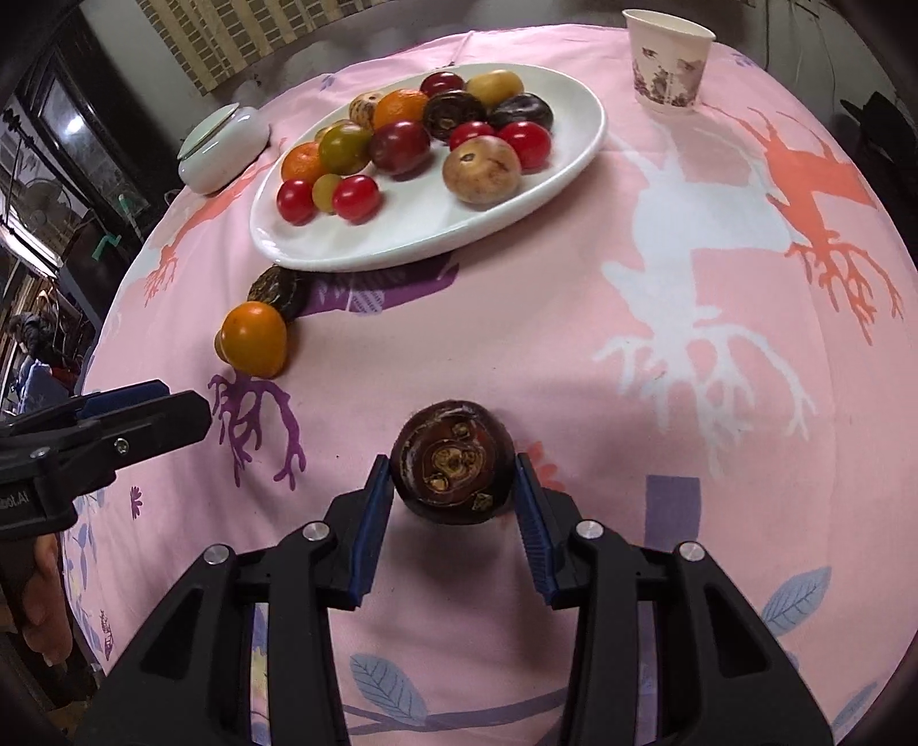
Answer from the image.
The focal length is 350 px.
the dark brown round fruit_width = 41 millimeters.
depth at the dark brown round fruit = 109 millimeters.
